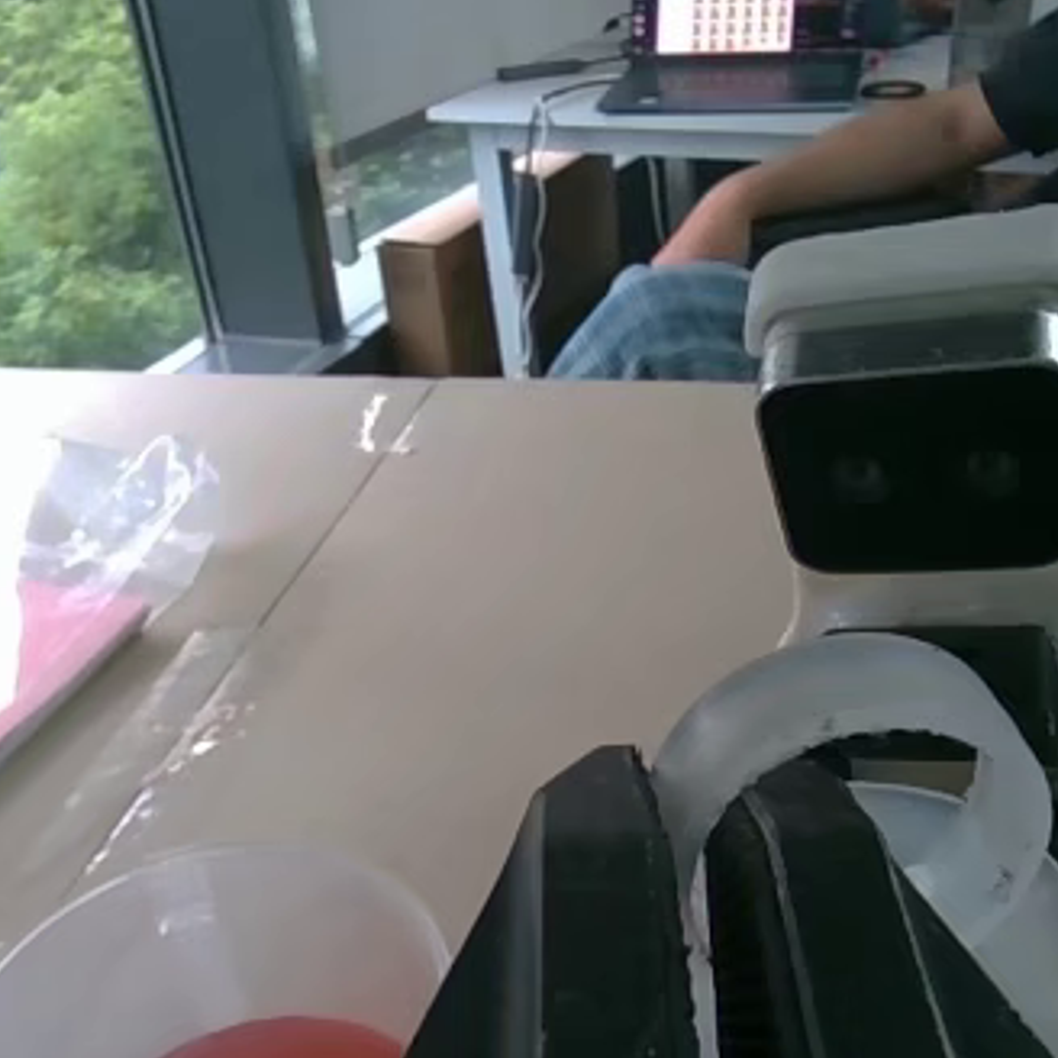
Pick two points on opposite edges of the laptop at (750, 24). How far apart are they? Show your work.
True size ≈ 23.5 cm
Opposite edges: (633, 24), (859, 24)
Size in the image = 859 - 633 = 226 px
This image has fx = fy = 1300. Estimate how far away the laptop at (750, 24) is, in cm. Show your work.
Distance = focal length × true size / size in the image = 1300 × 23.5 / 226 = 135.2 cm
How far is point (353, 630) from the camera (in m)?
0.491
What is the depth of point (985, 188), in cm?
105.0
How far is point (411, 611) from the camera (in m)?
0.499
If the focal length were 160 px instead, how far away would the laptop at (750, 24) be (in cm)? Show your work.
Distance = focal length × true size / size in the image = 160 × 23.5 / 226 = 16.6 cm
